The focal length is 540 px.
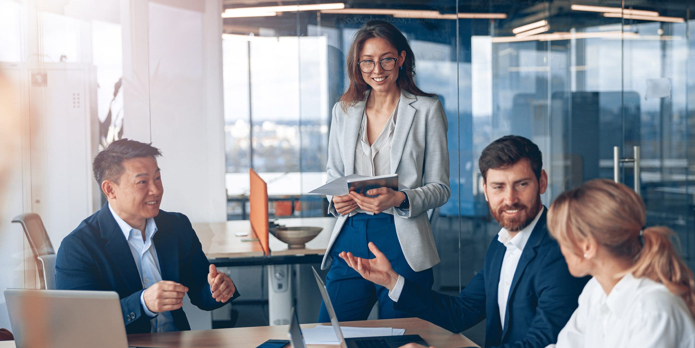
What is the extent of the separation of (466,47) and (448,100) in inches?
15.0

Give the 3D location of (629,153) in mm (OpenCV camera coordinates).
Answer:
(1941, -138, 3746)

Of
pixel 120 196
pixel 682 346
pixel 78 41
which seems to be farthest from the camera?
pixel 78 41

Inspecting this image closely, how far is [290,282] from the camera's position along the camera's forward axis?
9.82ft

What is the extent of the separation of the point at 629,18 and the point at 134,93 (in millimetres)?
3264

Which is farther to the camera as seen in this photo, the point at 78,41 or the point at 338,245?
the point at 78,41

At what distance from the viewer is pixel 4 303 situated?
3.07m

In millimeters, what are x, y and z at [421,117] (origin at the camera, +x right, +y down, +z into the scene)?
(291, -223, 2141)

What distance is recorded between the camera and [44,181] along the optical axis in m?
3.05

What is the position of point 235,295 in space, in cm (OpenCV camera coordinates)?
(-39, 42, 190)

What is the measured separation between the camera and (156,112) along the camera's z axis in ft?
10.3

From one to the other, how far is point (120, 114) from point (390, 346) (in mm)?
2364

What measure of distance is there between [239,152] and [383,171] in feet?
5.00

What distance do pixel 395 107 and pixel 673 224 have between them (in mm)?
2807

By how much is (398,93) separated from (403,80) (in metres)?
0.06

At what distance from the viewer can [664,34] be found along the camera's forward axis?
3.80m

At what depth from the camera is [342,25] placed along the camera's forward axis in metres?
3.54

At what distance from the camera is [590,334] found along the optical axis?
1.18 m

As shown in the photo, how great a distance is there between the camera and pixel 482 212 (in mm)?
3928

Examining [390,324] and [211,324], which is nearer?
[390,324]

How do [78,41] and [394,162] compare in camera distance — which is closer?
[394,162]

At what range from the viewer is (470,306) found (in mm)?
1643

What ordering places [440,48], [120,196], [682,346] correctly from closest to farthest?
[682,346] → [120,196] → [440,48]
